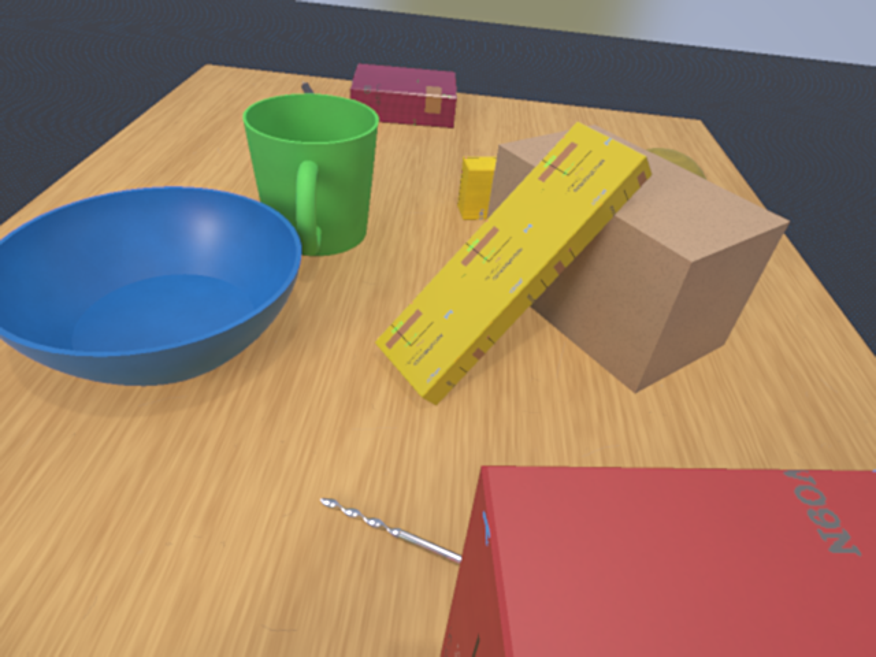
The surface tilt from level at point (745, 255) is 90 degrees.
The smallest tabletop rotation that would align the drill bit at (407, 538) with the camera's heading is 71 degrees.
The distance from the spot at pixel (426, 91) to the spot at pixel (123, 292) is 33 centimeters.
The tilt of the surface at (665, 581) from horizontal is 0 degrees.
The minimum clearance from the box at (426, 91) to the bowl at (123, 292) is 24 centimeters.
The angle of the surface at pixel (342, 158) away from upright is 4 degrees.
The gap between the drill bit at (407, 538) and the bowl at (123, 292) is 7 centimeters.
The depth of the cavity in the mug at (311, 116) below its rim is 7 centimeters.
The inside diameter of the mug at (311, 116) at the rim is 7 centimeters.
